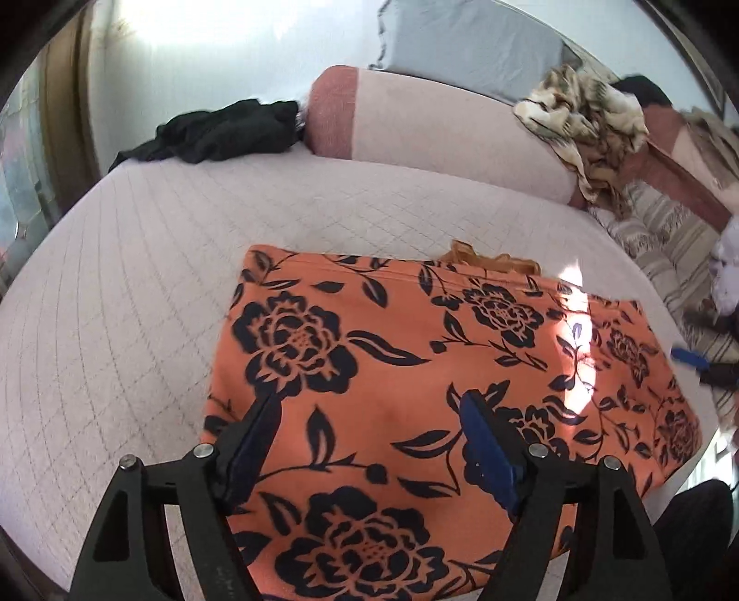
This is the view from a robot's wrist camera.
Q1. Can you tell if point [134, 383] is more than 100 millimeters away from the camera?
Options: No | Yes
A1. Yes

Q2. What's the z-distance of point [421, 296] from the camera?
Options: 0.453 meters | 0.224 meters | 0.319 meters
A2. 0.224 meters

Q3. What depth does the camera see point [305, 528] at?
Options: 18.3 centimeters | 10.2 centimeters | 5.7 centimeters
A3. 10.2 centimeters

